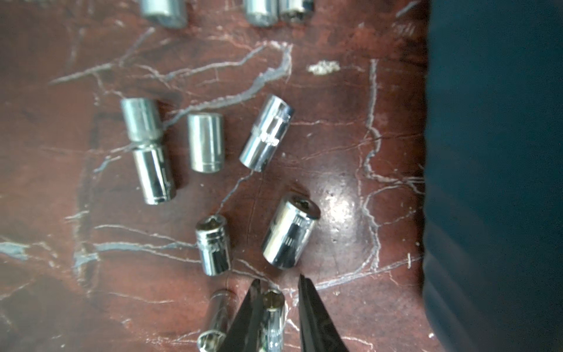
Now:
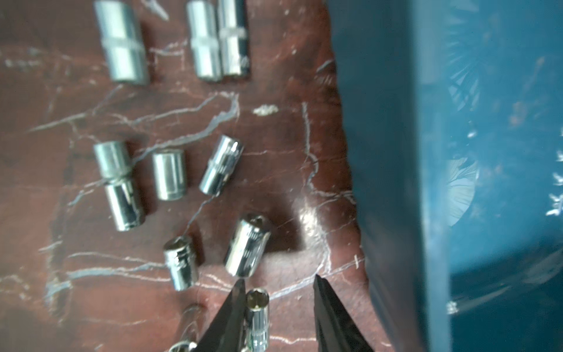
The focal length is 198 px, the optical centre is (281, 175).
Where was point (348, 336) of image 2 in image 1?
on the gripper
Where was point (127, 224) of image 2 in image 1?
[157, 198]
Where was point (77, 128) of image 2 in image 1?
[103, 81]
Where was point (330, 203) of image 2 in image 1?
[389, 190]
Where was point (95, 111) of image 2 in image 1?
[122, 61]
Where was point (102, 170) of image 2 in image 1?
[130, 132]
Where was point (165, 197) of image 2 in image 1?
[200, 169]
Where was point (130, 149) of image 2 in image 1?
[161, 110]
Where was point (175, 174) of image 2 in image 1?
[212, 143]
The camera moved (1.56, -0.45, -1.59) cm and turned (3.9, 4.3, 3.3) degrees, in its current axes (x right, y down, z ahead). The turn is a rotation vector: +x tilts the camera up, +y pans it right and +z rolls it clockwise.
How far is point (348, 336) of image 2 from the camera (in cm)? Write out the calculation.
Same point in image 1: it moves with the camera, so can't triangulate
Estimated depth ~ 6.1 cm
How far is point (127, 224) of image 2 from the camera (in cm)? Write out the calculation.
Same point in image 1: (157, 198)
Lens distortion: small
Corrected for the turn = (157, 198) rotated by (-3.9, -4.3, -3.3) degrees = (136, 221)
Disparity in x = 136 - 127 = 9 px, too small to triangulate
Estimated depth ~ 8.8 cm
